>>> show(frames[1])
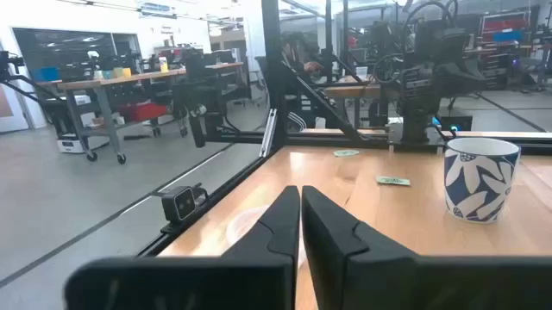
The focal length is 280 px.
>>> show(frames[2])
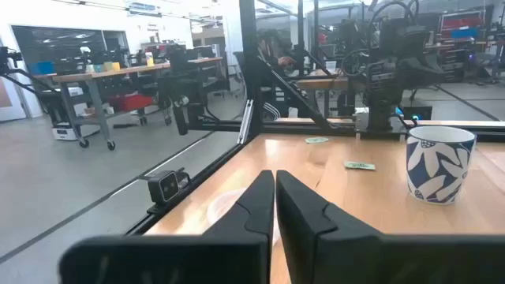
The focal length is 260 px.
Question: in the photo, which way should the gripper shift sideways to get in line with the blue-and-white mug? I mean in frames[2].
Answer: right

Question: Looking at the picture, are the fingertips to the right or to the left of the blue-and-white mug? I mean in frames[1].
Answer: left

